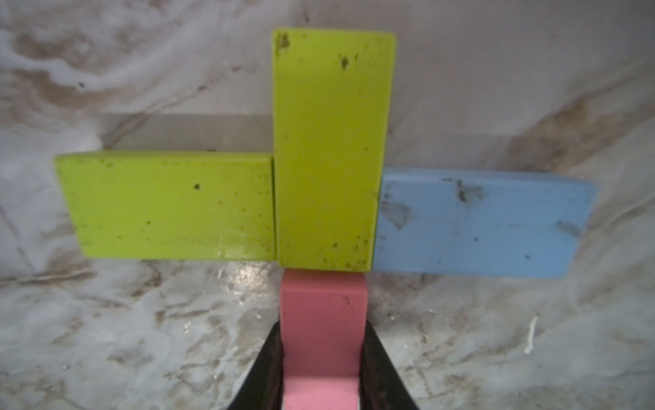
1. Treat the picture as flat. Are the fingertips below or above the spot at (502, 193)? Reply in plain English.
The fingertips appear below the spot at (502, 193) in the picture.
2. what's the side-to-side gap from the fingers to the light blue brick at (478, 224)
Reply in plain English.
The arm's lateral step to align the jaws with the light blue brick at (478, 224) is 4.4 cm to the right.
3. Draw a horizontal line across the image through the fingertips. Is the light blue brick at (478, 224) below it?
No.
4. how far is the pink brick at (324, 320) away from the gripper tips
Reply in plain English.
Right now, the pink brick at (324, 320) is 2.7 cm from the gripper tips.
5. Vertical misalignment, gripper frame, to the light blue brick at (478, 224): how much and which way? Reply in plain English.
In the gripper's frame, the light blue brick at (478, 224)'s up/down displacement from the approach line is 5.3 cm up.
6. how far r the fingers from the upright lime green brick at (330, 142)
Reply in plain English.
Right now, the upright lime green brick at (330, 142) is 7.4 cm from the gripper tips.
